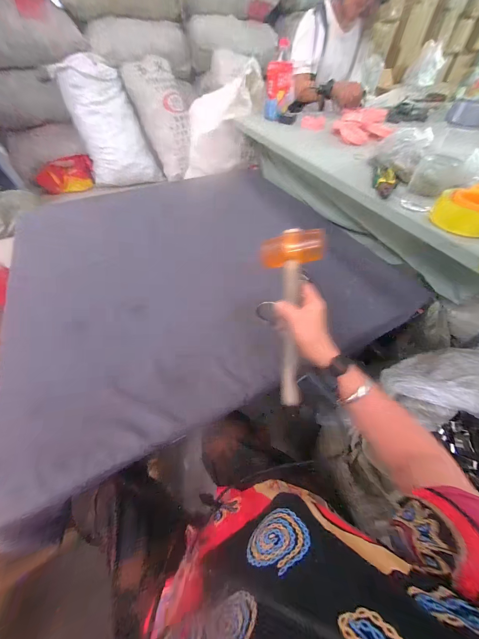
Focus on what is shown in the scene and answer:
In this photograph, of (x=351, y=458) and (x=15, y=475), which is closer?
(x=15, y=475)

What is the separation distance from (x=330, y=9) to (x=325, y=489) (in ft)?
5.738

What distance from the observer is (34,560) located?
37.0 centimetres

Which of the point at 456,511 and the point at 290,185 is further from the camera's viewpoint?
the point at 290,185

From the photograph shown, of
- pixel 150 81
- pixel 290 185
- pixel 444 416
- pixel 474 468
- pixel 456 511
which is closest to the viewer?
pixel 456 511

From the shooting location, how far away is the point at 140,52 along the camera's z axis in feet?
6.064

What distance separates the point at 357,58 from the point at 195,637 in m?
1.914

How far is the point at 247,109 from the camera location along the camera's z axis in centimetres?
96.2

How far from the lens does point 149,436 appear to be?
1.301 ft

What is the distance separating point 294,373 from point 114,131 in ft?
7.629

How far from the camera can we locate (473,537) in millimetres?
187

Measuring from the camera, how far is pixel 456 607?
15.0 centimetres

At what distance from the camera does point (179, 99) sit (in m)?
1.796

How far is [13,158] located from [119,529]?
2.754 meters

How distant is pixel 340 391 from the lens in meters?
0.350

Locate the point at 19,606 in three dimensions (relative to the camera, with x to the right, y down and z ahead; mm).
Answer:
(-328, 429, 333)

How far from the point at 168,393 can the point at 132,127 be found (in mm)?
2308

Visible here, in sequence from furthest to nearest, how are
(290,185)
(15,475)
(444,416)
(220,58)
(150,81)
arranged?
1. (220,58)
2. (150,81)
3. (290,185)
4. (444,416)
5. (15,475)

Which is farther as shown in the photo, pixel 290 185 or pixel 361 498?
pixel 290 185

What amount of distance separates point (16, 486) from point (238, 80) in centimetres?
137.2

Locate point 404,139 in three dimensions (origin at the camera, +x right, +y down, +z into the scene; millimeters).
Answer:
(415, -453, 560)

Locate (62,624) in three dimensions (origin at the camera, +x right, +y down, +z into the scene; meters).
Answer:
(-0.264, 0.455, 0.332)

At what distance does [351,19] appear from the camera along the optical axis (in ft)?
3.299
